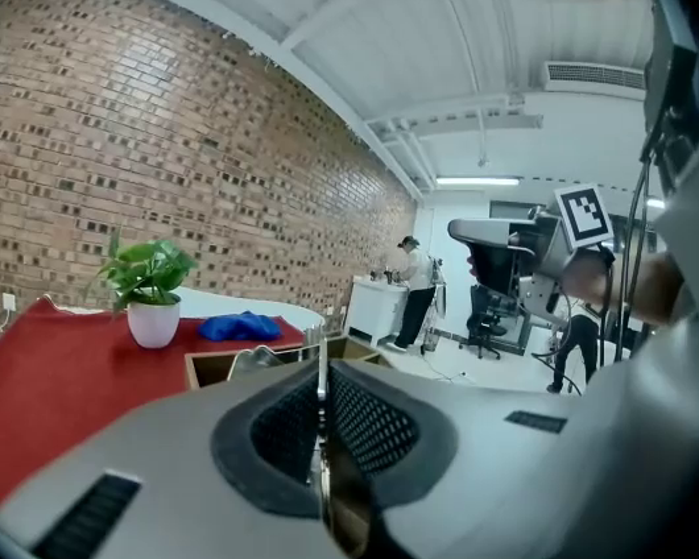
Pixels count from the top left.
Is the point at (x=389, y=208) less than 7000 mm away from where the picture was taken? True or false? true
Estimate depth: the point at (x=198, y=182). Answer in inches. 40.2 in
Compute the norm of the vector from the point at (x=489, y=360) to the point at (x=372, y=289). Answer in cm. 232.2 cm
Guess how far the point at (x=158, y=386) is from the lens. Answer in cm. 19.5 cm
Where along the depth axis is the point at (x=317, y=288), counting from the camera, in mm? 2214 mm
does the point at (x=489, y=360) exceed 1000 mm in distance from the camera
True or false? true
